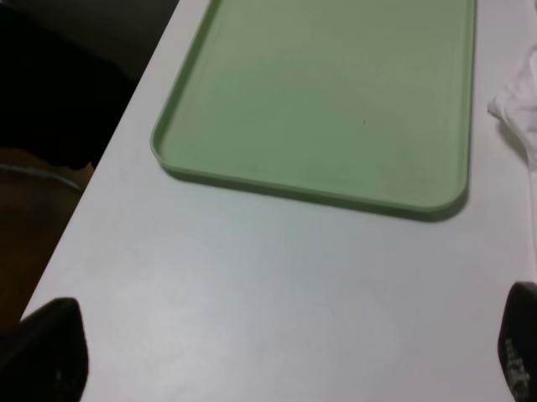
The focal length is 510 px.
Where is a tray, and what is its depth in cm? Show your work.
Position in the image: (334, 102)
Opposite edges: (169, 95), (470, 107)
Apparent size = √((470 - 169)² + (107 - 95)²) = 301 px
True size ≈ 23.9 cm
Depth = focal length × true size / apparent size = 510 × 23.9 / 301 = 40.5 cm
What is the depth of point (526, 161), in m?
0.377
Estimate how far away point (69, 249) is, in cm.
36.8
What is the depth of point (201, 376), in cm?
31.7
